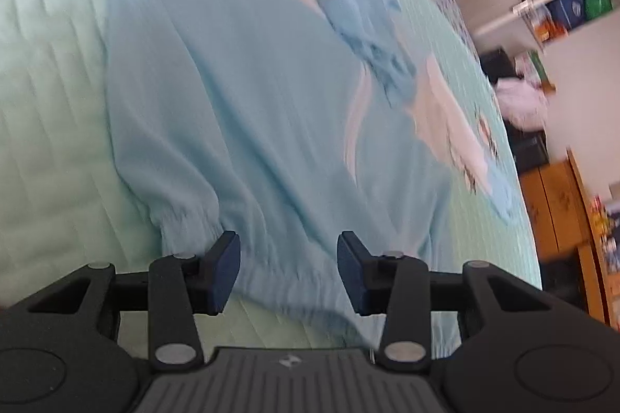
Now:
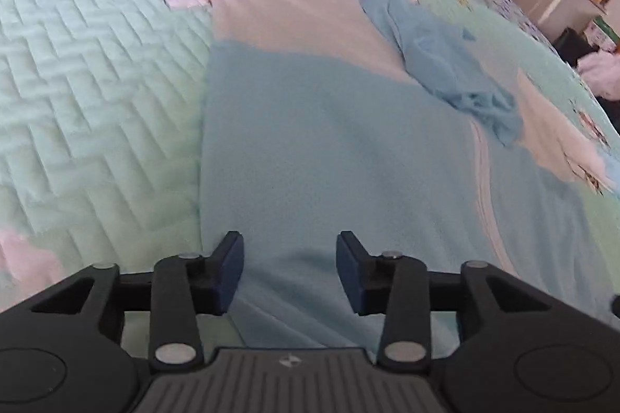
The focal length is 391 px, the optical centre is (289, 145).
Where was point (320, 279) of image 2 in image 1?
[164, 132]
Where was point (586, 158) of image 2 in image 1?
[471, 156]
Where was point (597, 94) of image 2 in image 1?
[505, 116]
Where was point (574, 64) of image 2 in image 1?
[493, 81]
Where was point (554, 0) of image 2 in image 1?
[498, 19]
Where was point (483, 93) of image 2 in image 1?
[384, 49]
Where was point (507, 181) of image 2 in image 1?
[381, 132]
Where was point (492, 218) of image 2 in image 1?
[352, 154]
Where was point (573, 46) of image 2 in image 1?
[499, 65]
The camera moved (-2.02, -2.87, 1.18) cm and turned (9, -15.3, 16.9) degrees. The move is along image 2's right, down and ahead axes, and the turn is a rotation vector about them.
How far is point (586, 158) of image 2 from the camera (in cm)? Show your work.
Match in image 1: (471, 156)
Lens distortion: too large to triangulate
Estimated depth ≈ 51.2 cm
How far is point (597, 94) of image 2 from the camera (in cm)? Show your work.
Match in image 1: (505, 116)
Lens distortion: too large to triangulate
Estimated depth ≈ 157.7 cm
